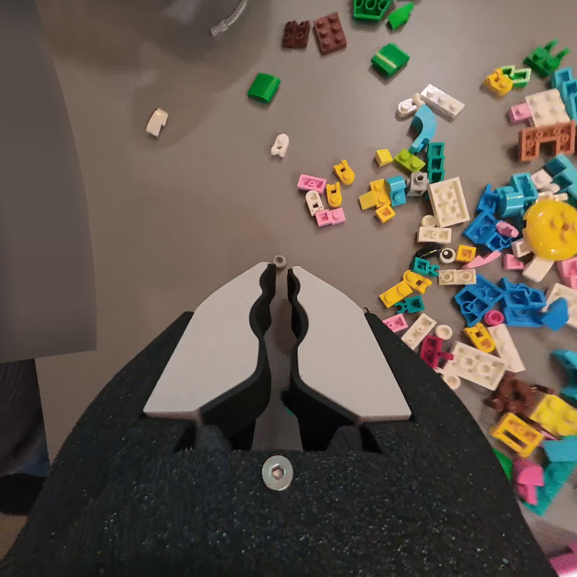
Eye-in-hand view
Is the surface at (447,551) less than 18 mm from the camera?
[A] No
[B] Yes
[A]

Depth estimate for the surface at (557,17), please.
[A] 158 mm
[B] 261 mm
[A]

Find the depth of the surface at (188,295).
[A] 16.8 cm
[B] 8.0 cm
[A]

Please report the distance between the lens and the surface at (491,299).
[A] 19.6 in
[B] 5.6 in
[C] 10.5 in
[B]

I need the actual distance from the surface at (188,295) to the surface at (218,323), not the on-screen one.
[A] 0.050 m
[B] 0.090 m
[B]

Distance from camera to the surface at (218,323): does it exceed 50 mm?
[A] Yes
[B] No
[A]

